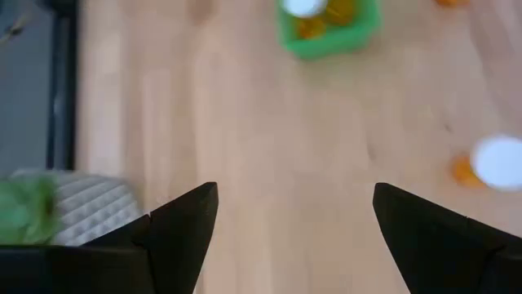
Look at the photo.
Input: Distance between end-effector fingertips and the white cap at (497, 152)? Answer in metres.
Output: about 0.236 metres
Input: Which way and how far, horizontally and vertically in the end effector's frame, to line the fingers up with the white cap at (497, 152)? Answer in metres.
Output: right: 0.200 metres, then down: 0.027 metres
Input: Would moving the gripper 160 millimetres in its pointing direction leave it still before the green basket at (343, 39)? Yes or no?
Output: yes
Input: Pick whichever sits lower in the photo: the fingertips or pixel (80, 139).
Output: the fingertips
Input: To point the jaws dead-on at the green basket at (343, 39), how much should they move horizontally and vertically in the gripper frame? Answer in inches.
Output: right: 3.3 inches, then up: 2.8 inches
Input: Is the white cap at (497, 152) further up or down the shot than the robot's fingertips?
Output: up
